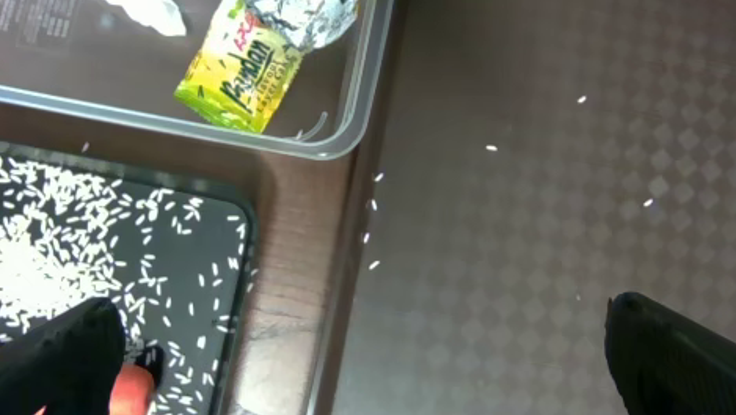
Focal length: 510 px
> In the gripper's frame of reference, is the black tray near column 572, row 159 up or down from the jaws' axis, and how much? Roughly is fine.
Down 8 cm.
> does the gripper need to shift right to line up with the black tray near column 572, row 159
Yes.
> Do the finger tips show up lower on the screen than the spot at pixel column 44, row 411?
No.
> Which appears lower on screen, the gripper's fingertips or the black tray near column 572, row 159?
The gripper's fingertips.
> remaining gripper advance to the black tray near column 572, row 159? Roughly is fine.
Roughly 21 cm.
